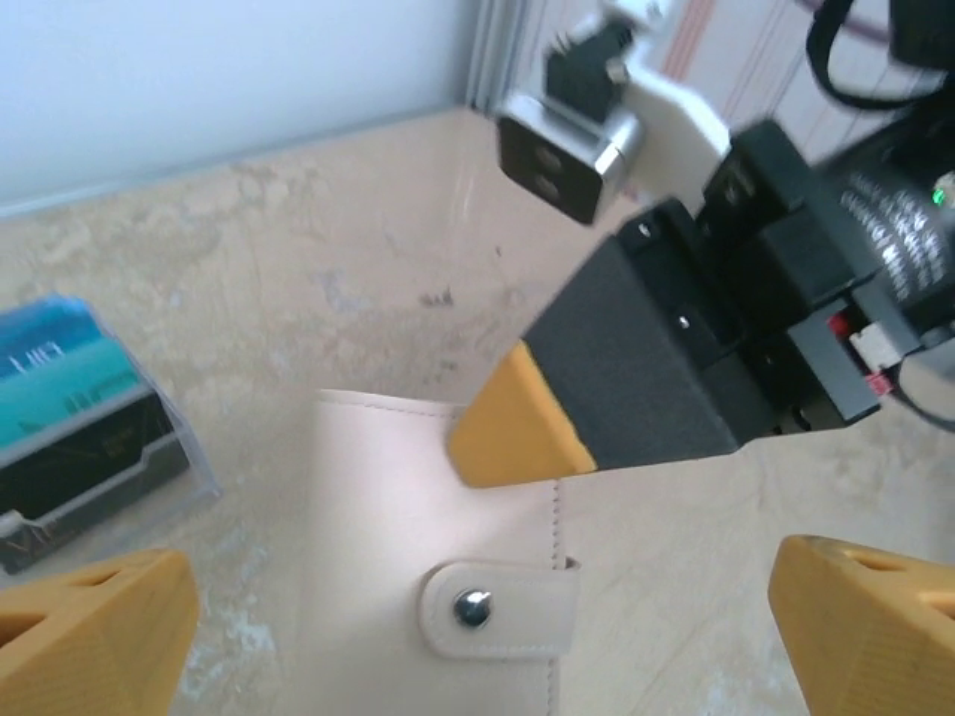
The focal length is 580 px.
<question>After releasing the round metal snap, which way in the camera image should the wrist move to get to the teal credit card at (87, 376), left or right?
A: left
B: right</question>
<answer>A</answer>
<question>Would a hand coming straight in from the right edge of the frame pass the round metal snap's horizontal position before reaching the teal credit card at (87, 376)'s?
A: no
B: yes</question>
<answer>B</answer>
<question>Reading the photo row by row from the top, which of the round metal snap or the teal credit card at (87, 376) would you reach first?
A: the teal credit card
B: the round metal snap</question>
<answer>A</answer>
<question>Would a student be correct in claiming the camera is closer to the round metal snap than to the teal credit card at (87, 376)?
A: yes
B: no</question>
<answer>A</answer>
<question>Is the claim 'the round metal snap is nearer the camera than the teal credit card at (87, 376)' true?
A: yes
B: no</question>
<answer>A</answer>
